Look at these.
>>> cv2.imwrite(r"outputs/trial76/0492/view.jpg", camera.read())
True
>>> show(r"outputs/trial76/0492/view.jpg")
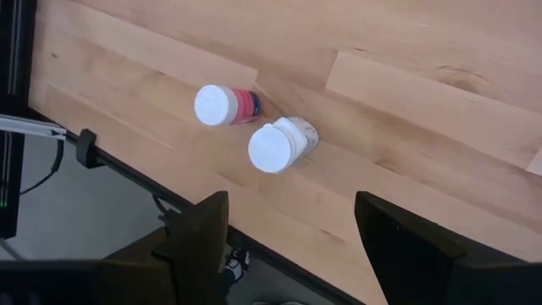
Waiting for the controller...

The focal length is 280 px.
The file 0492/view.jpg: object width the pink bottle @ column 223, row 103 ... 0.035 metres
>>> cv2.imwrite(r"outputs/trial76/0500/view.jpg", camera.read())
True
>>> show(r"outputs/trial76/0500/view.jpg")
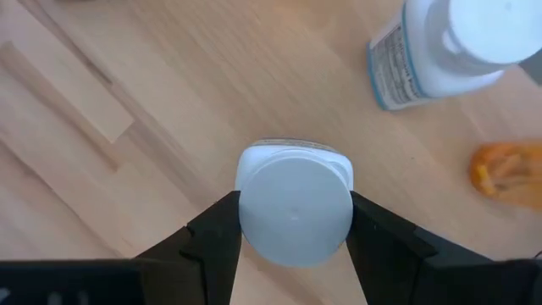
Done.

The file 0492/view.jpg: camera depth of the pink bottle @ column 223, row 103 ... 0.251 metres
